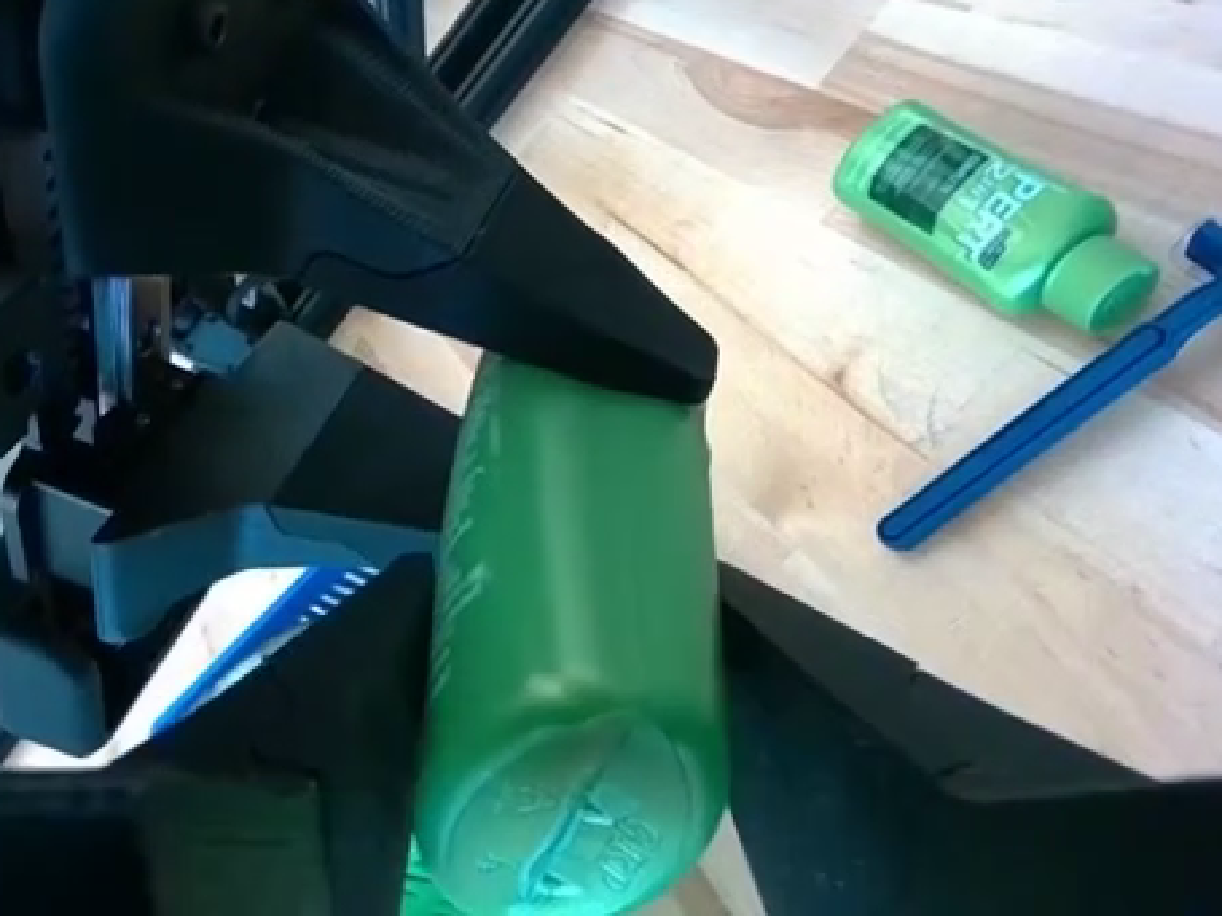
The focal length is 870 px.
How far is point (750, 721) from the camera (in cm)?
8.6
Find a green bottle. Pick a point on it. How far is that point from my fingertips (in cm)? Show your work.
Where the fingertips would meet: at (563, 593), depth ≈ 11.0 cm
Green bottle: at (997, 218), depth ≈ 24.3 cm
Forward = object depth − fingertip depth = 24.3 − 11.0 = 13.3 cm
Right of the fingertips ≈ 13.5 cm
Down from the fingertips ≈ -8.2 cm
Distance = √(forward² + right² + down²) = √(13.3² + 13.5² + (-8.2)²) = 20.6 cm
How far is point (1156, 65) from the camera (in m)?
0.249
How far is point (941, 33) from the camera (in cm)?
30.1
